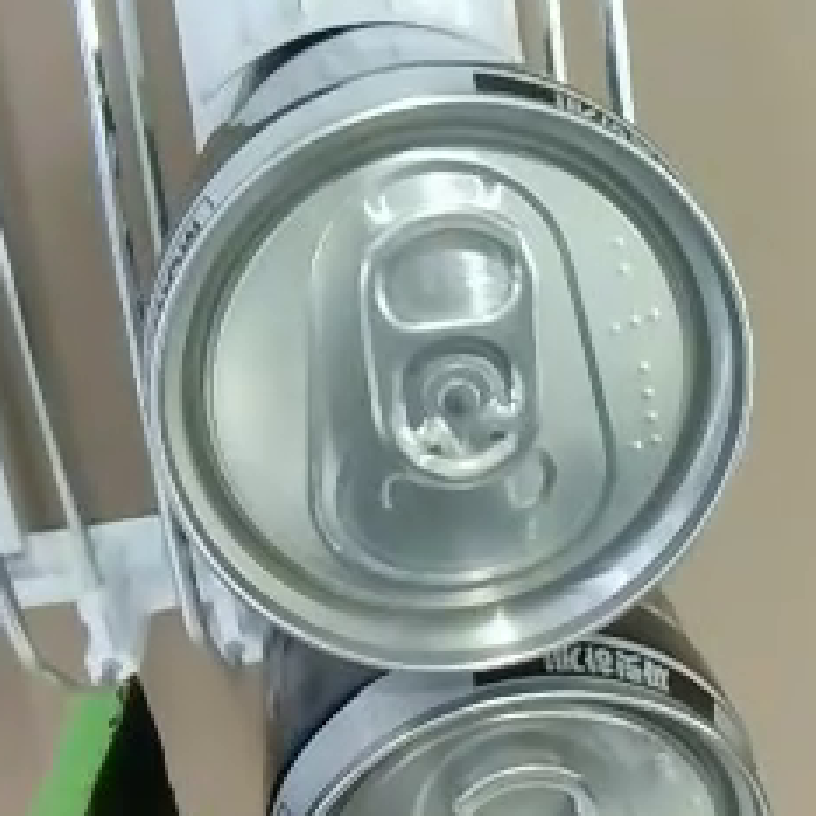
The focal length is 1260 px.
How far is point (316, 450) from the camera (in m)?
0.112
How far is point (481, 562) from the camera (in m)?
0.117
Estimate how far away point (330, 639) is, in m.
0.117
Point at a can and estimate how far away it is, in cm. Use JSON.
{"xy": [450, 320], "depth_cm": 11.0}
